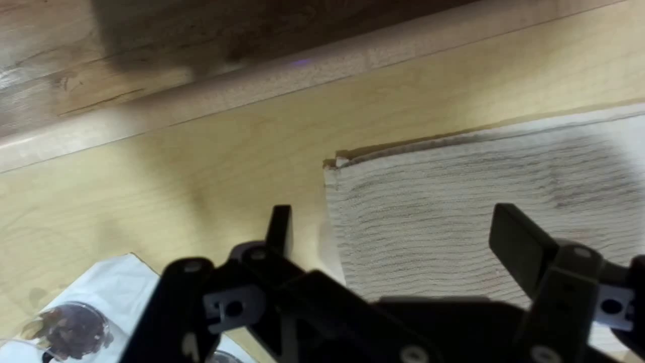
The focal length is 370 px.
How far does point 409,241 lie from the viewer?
1.045 feet

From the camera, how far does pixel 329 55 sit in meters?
0.283

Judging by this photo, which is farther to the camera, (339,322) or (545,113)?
(545,113)

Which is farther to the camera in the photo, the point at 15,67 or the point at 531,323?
the point at 15,67

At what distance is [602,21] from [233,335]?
15.63 inches

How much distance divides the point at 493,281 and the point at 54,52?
48.23 inches

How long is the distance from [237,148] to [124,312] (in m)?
0.191

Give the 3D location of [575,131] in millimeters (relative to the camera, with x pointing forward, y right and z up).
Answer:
(287, 194, 40)

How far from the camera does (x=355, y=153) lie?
300 mm

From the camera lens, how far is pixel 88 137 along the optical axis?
30.4 centimetres

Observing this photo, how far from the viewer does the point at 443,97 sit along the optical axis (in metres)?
0.285

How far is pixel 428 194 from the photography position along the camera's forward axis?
0.306m

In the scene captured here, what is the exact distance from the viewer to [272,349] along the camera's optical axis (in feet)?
0.349

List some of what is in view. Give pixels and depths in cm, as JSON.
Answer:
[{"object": "table", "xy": [227, 166], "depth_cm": 30.6}, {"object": "towel", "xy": [433, 226], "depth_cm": 31.4}]

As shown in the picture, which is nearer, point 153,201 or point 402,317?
point 402,317

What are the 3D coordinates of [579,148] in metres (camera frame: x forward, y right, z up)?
(0.290, 0.199, 0.027)

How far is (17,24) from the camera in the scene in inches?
39.62

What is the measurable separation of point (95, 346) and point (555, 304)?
0.395m
